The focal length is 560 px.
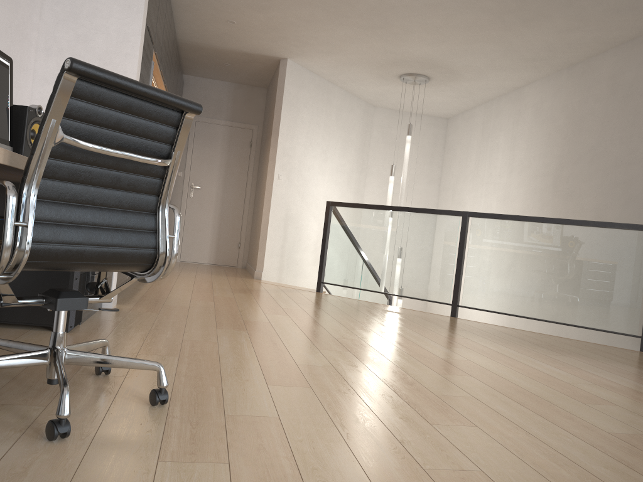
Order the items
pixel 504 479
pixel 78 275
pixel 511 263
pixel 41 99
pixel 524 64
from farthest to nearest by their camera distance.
pixel 524 64
pixel 511 263
pixel 41 99
pixel 78 275
pixel 504 479

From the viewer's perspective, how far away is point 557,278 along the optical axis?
15.6 feet

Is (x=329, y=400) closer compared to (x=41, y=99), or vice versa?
(x=329, y=400)

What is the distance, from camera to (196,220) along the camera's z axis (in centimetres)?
813

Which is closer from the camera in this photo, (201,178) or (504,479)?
(504,479)

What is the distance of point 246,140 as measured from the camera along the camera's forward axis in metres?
8.24

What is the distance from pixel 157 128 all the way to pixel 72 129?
0.27 metres

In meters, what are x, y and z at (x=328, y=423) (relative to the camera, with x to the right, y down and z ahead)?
(0.02, 0.61, 1.84)

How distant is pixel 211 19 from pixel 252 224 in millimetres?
3129

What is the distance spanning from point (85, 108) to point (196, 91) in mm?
6903

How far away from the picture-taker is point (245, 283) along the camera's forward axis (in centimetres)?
613

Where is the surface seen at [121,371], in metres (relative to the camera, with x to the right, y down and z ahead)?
(-0.78, 0.51, 2.17)

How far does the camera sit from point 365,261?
579 cm

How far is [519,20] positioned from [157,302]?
3.87 m

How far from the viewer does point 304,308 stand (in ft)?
15.2

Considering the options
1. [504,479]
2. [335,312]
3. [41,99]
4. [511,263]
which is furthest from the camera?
[511,263]

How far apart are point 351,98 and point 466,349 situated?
5275mm

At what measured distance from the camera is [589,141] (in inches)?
214

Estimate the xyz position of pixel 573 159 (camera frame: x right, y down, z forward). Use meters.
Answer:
(2.56, -0.83, 5.65)

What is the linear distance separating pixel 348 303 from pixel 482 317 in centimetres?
253

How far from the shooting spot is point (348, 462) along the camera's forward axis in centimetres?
154

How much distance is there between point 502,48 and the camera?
5605mm

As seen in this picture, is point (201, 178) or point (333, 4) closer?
point (333, 4)
